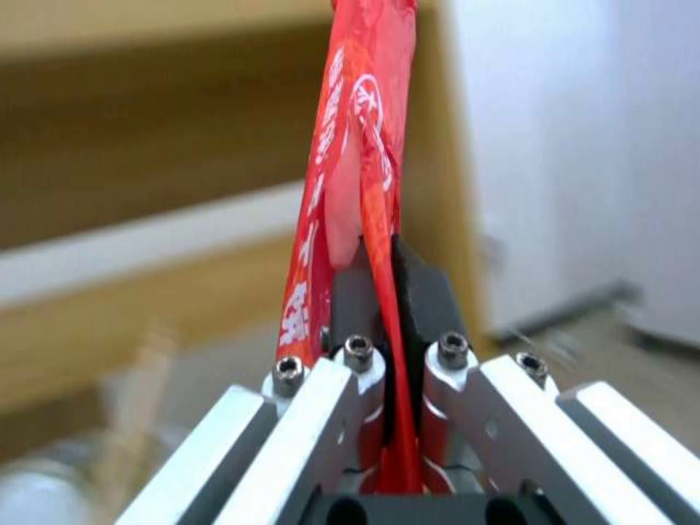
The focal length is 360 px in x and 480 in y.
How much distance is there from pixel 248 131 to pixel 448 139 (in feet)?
1.09

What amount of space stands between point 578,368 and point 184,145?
122.7 centimetres

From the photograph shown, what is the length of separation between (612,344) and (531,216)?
0.44m

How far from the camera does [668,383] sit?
96.4 centimetres

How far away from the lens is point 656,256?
40.48 inches

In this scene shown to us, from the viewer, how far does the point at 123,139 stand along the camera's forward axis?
556 mm

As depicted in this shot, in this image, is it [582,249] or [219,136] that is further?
[582,249]

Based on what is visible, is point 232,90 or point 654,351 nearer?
point 232,90

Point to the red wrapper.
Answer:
(362, 133)

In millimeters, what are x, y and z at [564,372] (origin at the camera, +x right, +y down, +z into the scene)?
(687, 271, 1139)

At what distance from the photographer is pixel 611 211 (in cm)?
150.0

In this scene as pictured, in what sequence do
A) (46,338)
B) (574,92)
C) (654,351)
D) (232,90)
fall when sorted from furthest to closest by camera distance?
1. (574,92)
2. (654,351)
3. (232,90)
4. (46,338)

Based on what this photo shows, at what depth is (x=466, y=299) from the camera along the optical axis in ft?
1.73

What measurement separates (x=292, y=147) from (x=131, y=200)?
28.6 centimetres

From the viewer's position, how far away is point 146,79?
1.494ft

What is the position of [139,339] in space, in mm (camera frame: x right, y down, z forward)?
(-272, 75, 448)

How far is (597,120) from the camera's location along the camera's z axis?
1.46 m

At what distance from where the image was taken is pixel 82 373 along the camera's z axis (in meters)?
0.43
